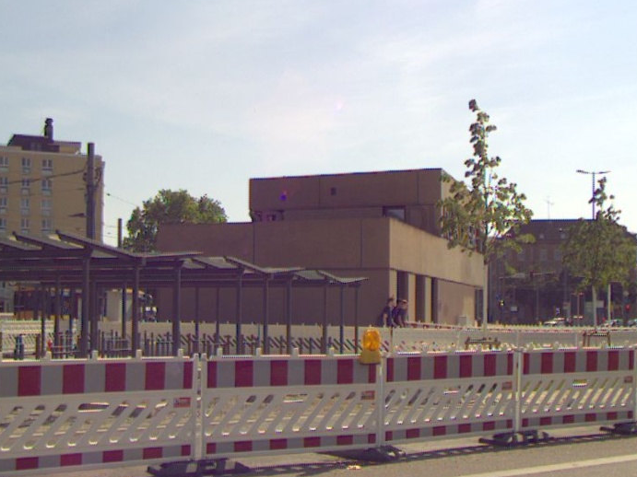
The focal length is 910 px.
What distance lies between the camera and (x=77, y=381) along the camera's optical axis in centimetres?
776

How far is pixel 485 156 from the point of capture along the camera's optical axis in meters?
20.2

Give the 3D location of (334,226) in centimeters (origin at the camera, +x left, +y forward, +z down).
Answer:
(-48, 3234, -41)

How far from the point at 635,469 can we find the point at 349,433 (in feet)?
9.01

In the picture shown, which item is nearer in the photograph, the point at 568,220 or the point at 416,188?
the point at 568,220

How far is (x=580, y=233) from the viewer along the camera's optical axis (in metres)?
29.1

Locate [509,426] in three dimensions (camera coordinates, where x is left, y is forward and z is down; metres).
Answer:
(-2.20, 10.85, 2.13)

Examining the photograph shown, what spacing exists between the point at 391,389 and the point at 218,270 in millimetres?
5993

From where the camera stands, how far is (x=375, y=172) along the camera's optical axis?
136ft

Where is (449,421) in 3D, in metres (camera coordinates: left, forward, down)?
(-1.45, 10.42, 2.00)

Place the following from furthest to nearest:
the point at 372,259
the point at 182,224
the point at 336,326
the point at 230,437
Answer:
the point at 182,224
the point at 372,259
the point at 336,326
the point at 230,437

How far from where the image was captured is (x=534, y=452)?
951 cm

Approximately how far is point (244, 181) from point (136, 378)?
1397 inches

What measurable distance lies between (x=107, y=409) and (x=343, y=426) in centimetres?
562

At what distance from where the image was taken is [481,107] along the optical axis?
66.0ft

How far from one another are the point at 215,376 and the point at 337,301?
77.1ft

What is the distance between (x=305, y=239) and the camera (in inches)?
1283

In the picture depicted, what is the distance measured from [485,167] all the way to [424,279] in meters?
18.3

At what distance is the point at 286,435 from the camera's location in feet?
29.8

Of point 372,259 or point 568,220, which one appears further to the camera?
point 372,259

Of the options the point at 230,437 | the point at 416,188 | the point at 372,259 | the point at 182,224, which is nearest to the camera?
the point at 230,437

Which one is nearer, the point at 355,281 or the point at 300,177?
the point at 355,281

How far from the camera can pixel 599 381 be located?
715 inches
